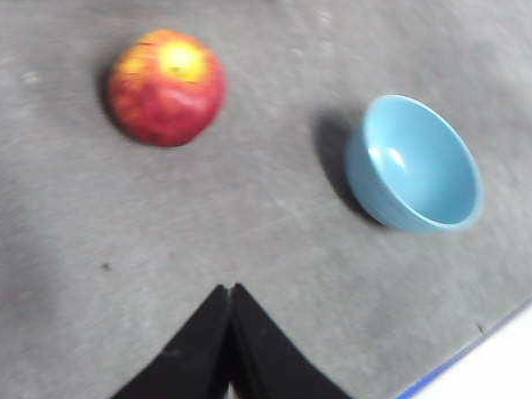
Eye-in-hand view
> If the frame stays fixed, which way must the picture move to put the apple in the centre, right or left?
Right
> Would the NumPy slice img[:, img.shape[1] // 2:] include the apple?
No
> Between the blue bowl at 411,169 and the image centre, which has the smaller pixel x-coordinate, the centre or the object?
The centre
